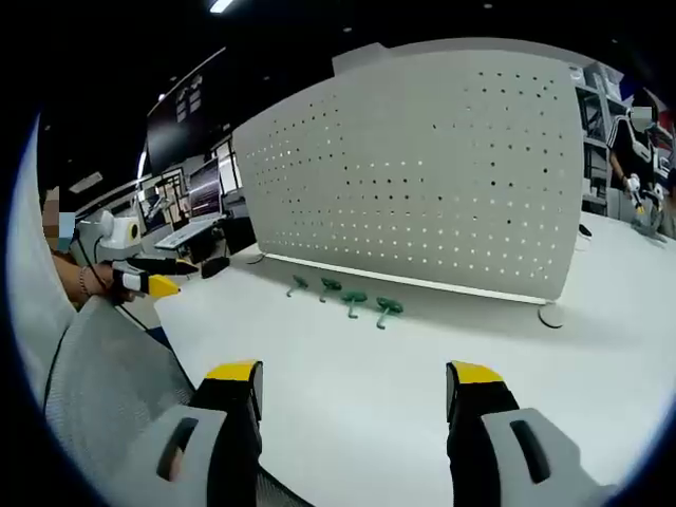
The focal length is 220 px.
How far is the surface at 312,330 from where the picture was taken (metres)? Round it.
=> Its depth is about 0.32 m.
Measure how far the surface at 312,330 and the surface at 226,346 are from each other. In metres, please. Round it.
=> Somewhere around 0.14 m.
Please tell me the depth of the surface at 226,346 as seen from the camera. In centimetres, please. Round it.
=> Its depth is about 29 cm.
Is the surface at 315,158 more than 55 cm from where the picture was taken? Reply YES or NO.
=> NO
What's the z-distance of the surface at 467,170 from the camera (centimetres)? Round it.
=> Its depth is about 25 cm.
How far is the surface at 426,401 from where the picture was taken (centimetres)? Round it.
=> About 18 cm from the camera.
